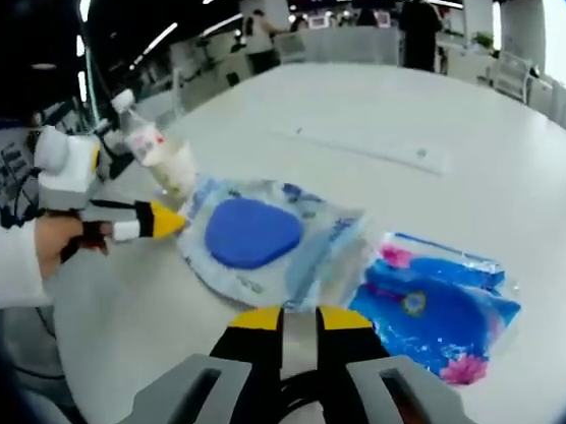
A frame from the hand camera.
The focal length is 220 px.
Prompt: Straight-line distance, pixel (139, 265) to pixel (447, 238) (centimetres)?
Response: 34.4

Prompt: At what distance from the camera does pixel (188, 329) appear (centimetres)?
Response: 16.0

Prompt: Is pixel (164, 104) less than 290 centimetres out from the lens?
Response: Yes

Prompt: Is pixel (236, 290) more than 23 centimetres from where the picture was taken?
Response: No

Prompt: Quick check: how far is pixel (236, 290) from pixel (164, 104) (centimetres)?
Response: 199.3

